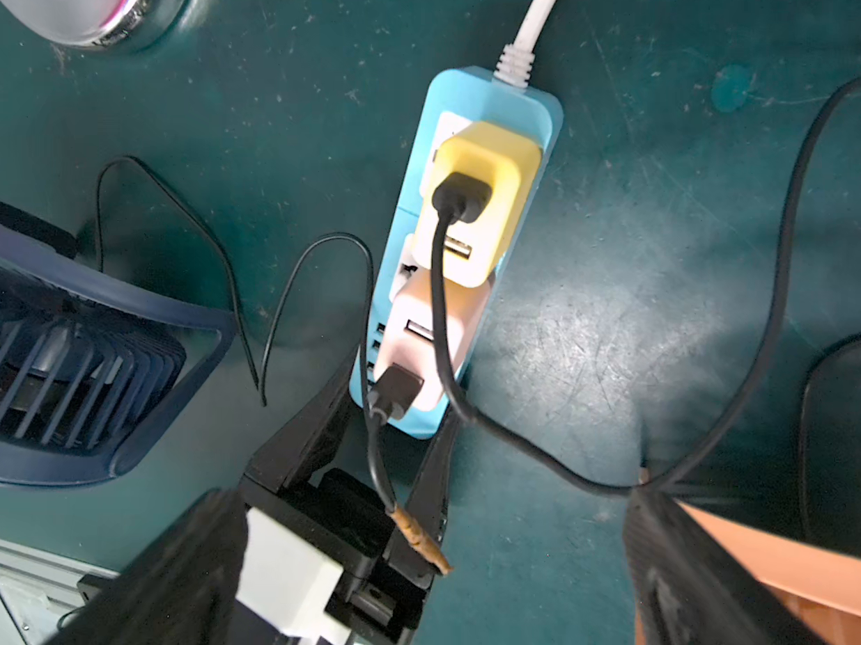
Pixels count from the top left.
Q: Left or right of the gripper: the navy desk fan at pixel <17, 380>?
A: left
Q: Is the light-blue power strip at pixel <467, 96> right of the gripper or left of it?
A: right
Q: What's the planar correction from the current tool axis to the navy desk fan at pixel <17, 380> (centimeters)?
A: left: 18.2 centimeters / down: 5.4 centimeters
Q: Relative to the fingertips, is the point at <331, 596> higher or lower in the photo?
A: lower
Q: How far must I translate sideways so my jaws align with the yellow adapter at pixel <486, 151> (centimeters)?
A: right: 2.0 centimeters
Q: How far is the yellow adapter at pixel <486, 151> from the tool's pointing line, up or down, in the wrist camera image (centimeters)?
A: up: 5.3 centimeters
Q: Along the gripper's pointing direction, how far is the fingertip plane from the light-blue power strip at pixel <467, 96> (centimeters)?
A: around 11.2 centimeters
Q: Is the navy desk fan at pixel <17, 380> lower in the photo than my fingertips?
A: no
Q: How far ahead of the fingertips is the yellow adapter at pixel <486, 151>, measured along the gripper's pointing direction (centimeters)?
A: around 7.2 centimeters
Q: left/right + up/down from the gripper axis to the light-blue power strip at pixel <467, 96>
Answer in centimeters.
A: right: 1.7 centimeters / up: 6.1 centimeters
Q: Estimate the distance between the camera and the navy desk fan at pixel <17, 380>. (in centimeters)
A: around 21.2 centimeters
